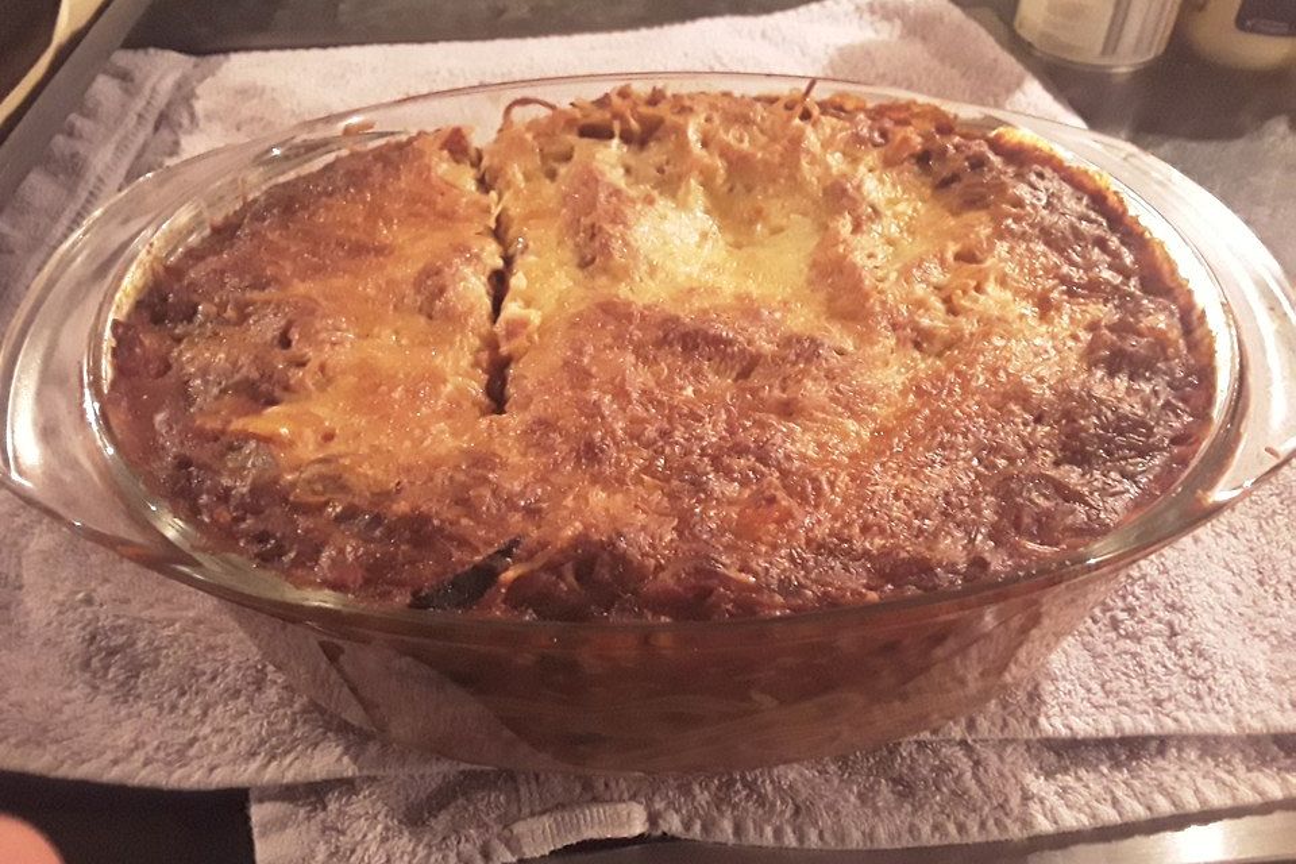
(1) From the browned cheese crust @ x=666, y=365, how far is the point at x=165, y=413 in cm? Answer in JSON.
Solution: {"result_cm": 11.5}
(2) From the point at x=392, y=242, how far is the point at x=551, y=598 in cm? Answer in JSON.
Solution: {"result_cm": 12.2}
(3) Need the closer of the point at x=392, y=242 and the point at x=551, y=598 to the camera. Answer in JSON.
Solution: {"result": "point at x=551, y=598"}
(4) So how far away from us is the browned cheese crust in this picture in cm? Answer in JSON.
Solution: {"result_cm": 38.9}
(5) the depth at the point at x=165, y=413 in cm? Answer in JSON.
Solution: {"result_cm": 38.4}
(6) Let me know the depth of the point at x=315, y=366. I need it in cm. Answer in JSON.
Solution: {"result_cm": 38.9}
